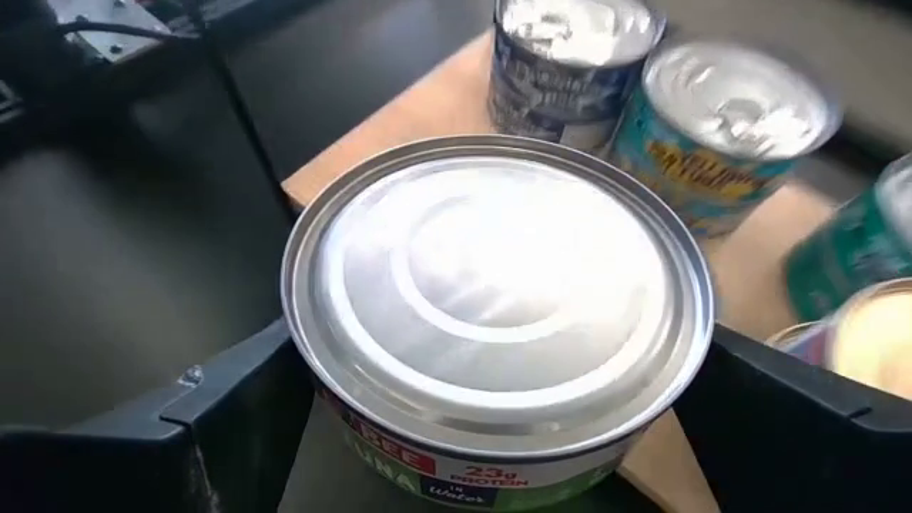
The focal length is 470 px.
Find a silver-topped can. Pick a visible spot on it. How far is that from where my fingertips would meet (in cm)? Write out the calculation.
Where the fingertips would meet: at (498, 335), depth ≈ 10.9 cm
Silver-topped can: at (496, 309), depth ≈ 8.9 cm
Ahead = object depth - fingertip depth = 8.9 - 10.9 = -2.0 cm
Right of the fingertips ≈ -0.2 cm
Down from the fingertips ≈ -0.8 cm
Distance = √(ahead² + right² + down²) = √((-2.0)² + (-0.2)² + (-0.8)²) = 2.2 cm
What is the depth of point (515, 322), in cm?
8.8
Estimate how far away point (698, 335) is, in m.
0.084
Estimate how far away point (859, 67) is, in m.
0.386
